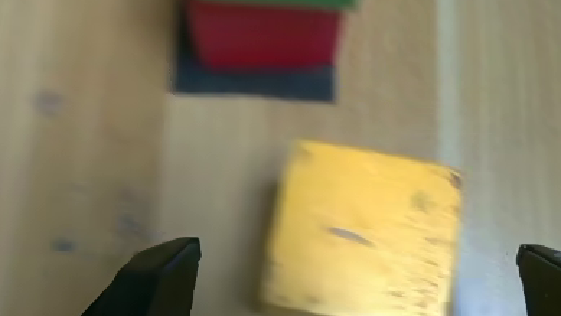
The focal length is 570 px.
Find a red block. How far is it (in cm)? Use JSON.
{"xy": [238, 36], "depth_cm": 14.9}
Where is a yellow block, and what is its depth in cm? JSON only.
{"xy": [362, 243], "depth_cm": 11.5}
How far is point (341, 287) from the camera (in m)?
0.113
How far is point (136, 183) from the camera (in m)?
0.152
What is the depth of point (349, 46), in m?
0.167
